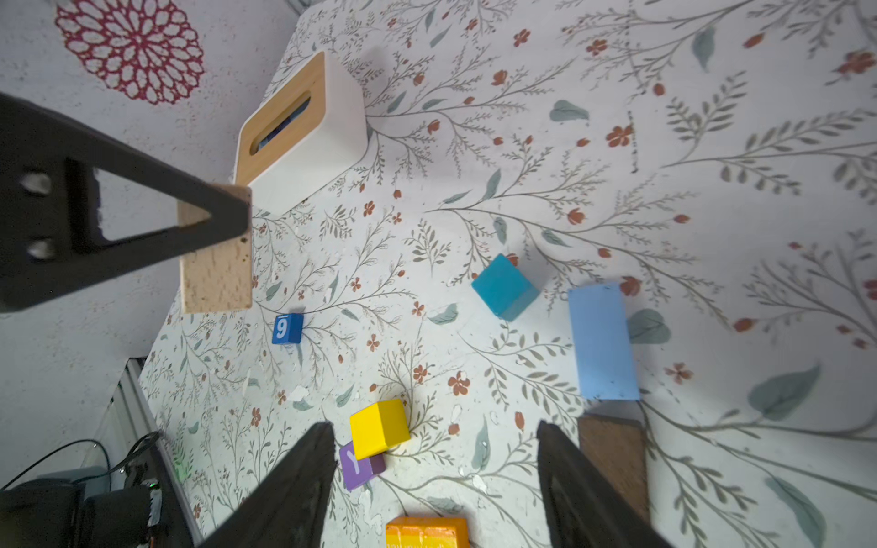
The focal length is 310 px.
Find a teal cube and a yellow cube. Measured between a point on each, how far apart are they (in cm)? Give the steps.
Teal cube: pixel (507, 292), depth ≈ 19.6 cm
Yellow cube: pixel (379, 425), depth ≈ 21.8 cm
Gap across the image ≈ 12.5 cm
Depth gap = 21.8 - 19.6 = 2.2 cm
Total distance = √(gap across the image² + depth gap²) = √(12.5² + 2.2²) = 12.7 cm
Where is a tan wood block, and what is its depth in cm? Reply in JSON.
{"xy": [217, 267], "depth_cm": 15.1}
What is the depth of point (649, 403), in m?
0.168
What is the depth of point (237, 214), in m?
0.149
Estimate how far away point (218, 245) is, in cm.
15.0
